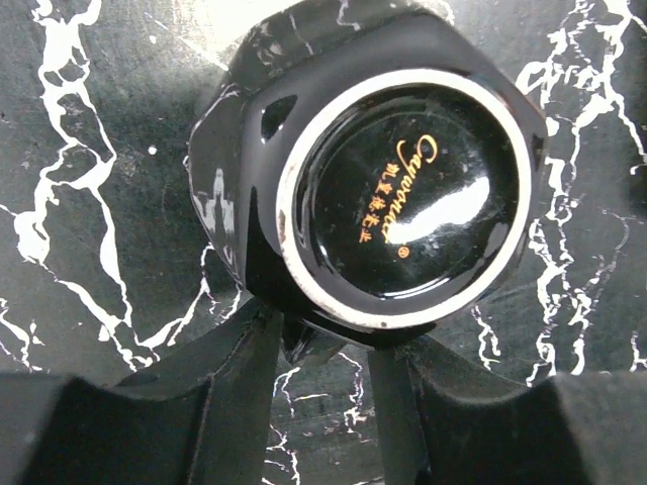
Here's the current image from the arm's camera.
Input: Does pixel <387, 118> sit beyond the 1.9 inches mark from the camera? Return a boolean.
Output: true
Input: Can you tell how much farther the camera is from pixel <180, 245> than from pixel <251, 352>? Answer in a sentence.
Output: Along the optical axis, pixel <180, 245> is offset behind pixel <251, 352> by 3.5 inches.
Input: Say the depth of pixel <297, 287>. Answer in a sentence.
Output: From the viewpoint of this photo, pixel <297, 287> is 3.0 inches away.
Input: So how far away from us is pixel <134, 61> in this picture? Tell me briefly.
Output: The camera's distance to pixel <134, 61> comes out to 6.2 inches.
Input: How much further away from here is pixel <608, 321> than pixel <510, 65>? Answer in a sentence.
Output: Relative to the camera, pixel <608, 321> is deeper than pixel <510, 65> by 2.6 inches.
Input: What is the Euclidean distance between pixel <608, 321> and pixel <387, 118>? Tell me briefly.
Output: As the crow flies, pixel <608, 321> to pixel <387, 118> is 9.8 inches.
